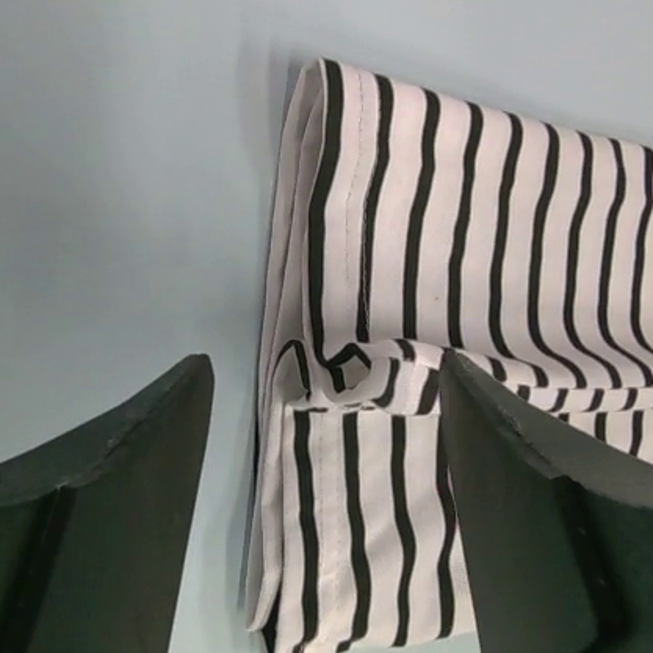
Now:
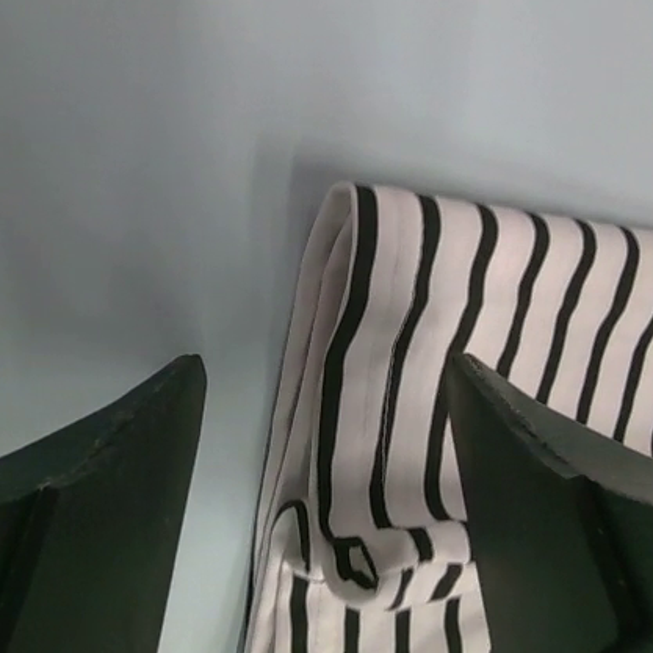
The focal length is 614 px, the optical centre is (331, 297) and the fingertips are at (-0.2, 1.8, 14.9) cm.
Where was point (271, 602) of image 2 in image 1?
[276, 448]
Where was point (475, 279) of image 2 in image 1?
[426, 146]
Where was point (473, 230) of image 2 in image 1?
[420, 103]
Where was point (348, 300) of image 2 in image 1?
[322, 157]
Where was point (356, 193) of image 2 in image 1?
[325, 67]
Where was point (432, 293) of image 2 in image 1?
[392, 155]
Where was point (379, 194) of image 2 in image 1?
[342, 69]
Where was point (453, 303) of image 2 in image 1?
[410, 166]
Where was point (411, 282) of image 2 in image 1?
[374, 143]
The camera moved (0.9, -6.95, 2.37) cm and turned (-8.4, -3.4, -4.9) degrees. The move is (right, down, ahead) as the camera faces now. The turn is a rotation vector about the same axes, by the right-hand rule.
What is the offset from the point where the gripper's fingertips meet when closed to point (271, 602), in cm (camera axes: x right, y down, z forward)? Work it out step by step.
In image 1: (276, 448)
Lens distortion: small
Without the rotation = (276, 448) rotated by (8.4, 3.4, 4.9) degrees = (305, 351)
Disparity in y = 351 − 602 = -251 px
Pixels from centre = 351 − 297 = 54 px
Depth = (focal length × move down − pixels from centre × move ahead) ÷ disparity = (614 × (-6.95) − 54 × 2.37) ÷ (-251) = (-4267.3 − 127.98) ÷ (-251) = -4395.28 ÷ (-251) = 17.5 cm
Right of the camera = (x − centre x) × depth ÷ focal length = (271 − 331) × 17.5 ÷ 614 = -1.7 cm
Down from the camera = (y − centre y) × depth ÷ focal length = (602 − 297) × 17.5 ÷ 614 = 8.7 cm
From the fingertips = (right, down, depth) − fingertips = (-1.7, 8.7, 17.5) − (-0.2, 1.8, 14.9) = (-1.5, 6.9, 2.6) cm
Between the fingers? no
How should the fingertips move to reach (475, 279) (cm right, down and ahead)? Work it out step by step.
In image 1: (426, 146)
Lens distortion: small
Without the rotation = (426, 146) rotated by (8.4, 3.4, 4.9) degrees = (487, 55)
Disparity in y = 55 − 279 = -224 px
Pixels from centre = 55 − 297 = -242 px
Depth = (focal length × move down − pixels from centre × move ahead) ÷ disparity = (614 × (-6.95) − (-242) × 2.37) ÷ (-224) = (-4267.3 − (-573.54)) ÷ (-224) = -3693.76 ÷ (-224) = 16.5 cm
Right of the camera = (x − centre x) × depth ÷ focal length = (475 − 331) × 16.5 ÷ 614 = 3.9 cm
Down from the camera = (y − centre y) × depth ÷ focal length = (279 − 297) × 16.5 ÷ 614 = -0.5 cm
From the fingertips = (right, down, depth) − fingertips = (3.9, -0.5, 16.5) − (-0.2, 1.8, 14.9) = (4.1, -2.3, 1.6) cm
Between the fingers? no
